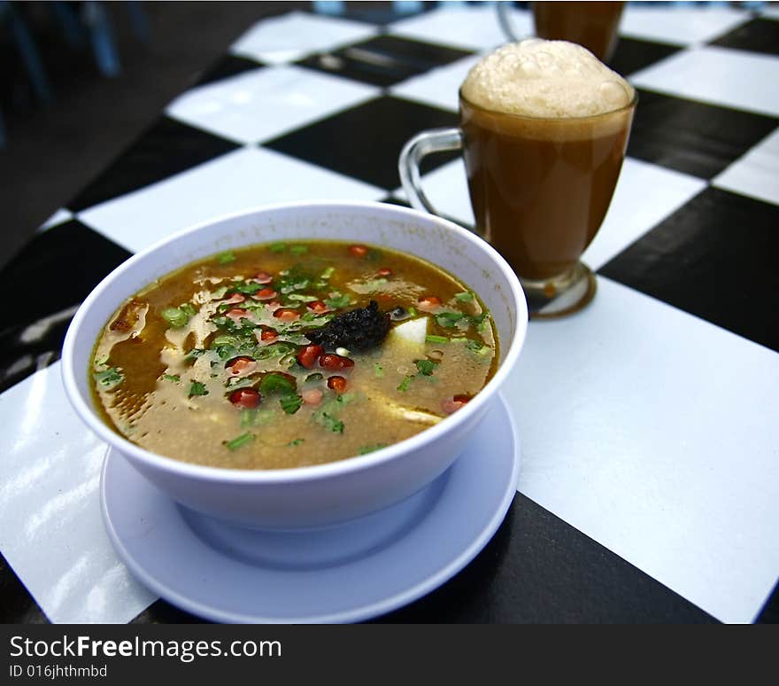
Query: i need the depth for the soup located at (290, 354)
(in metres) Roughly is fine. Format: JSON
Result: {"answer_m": 0.41}
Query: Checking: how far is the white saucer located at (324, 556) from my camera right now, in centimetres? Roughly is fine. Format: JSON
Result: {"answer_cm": 35}
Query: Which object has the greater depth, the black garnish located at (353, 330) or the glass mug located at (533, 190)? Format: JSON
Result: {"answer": "glass mug"}
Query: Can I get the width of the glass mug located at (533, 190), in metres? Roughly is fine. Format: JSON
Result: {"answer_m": 0.09}
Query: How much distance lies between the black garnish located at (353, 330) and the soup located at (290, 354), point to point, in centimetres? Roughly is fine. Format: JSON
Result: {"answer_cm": 3}
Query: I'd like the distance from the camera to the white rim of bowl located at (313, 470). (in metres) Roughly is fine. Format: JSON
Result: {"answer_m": 0.31}
